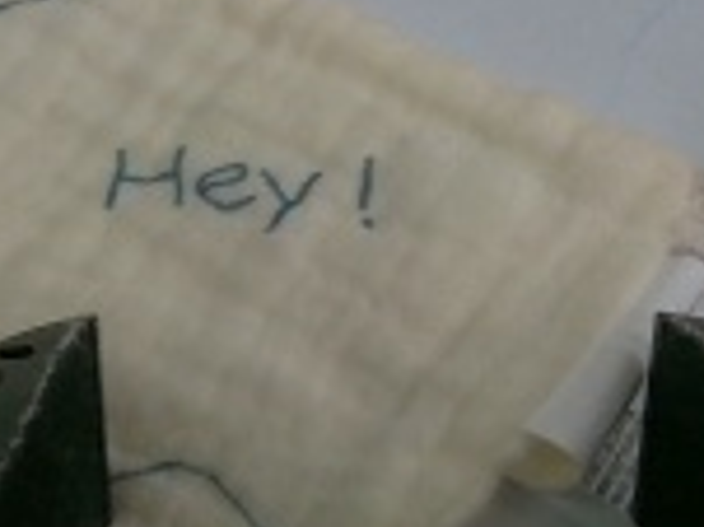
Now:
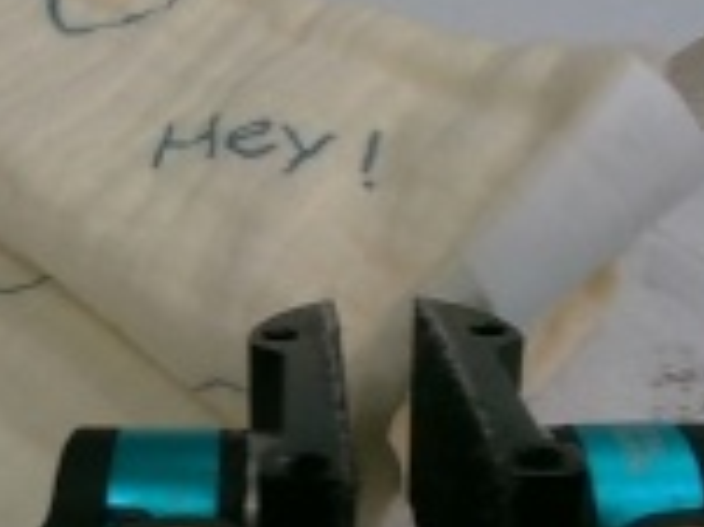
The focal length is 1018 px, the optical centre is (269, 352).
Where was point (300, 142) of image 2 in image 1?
moved
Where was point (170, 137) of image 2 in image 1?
moved
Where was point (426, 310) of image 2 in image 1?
on the gripper
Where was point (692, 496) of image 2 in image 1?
on the gripper
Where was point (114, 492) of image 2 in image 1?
on the gripper
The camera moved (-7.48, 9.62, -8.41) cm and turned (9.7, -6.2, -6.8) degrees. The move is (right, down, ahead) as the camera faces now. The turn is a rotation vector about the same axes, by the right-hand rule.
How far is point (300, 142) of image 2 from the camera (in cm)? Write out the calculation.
Match in image 1: it moved, so can't triangulate
Depth by eye ≈ 11.6 cm
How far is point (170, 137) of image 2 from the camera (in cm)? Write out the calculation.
Match in image 1: it moved, so can't triangulate
Depth by eye ≈ 12.5 cm
